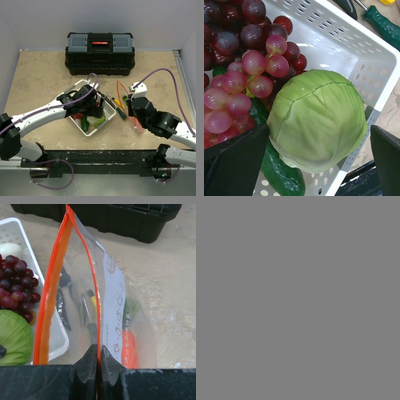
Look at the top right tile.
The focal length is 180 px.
Which is more near to the fingers, the pale green cabbage located at (317, 118) or the green-handled screwdriver located at (386, 30)?
(A) the pale green cabbage
(B) the green-handled screwdriver
(A) the pale green cabbage
if the hand moves 5 centimetres straight ahead, does it still fall short of the white basket located at (356, 45)
(A) No
(B) Yes
(B) Yes
how far from the green cucumber located at (279, 171) are the gripper tips right now
(A) 2 centimetres
(B) 5 centimetres
(C) 7 centimetres
(D) 3 centimetres
(C) 7 centimetres
How far to the left or right of where the gripper is pointing is the white basket located at (356, 45)?
(A) 4 centimetres to the left
(B) 4 centimetres to the right
(B) 4 centimetres to the right
